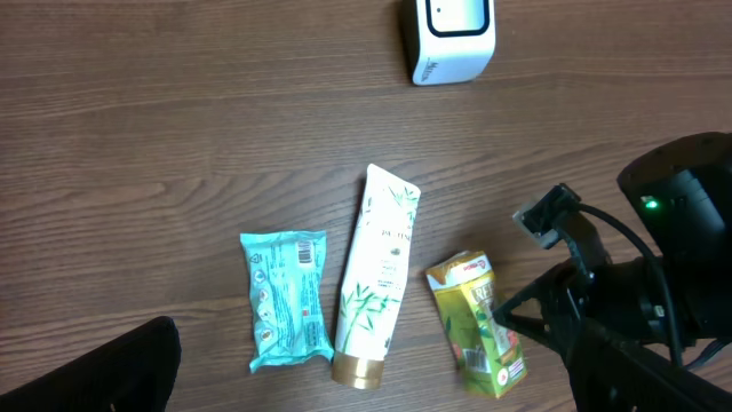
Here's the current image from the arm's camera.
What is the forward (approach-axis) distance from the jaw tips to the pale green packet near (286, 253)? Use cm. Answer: Still 24 centimetres.
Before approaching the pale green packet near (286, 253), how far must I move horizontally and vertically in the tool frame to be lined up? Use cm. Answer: The alignment correction needed for the pale green packet near (286, 253) in the gripper frame is 8 centimetres to the left and 13 centimetres down.
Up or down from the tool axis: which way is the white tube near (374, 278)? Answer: To aim directly at the white tube near (374, 278), the end effector must shift, in its own frame, down.
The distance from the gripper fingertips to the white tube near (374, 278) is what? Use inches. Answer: Close to 11 inches.
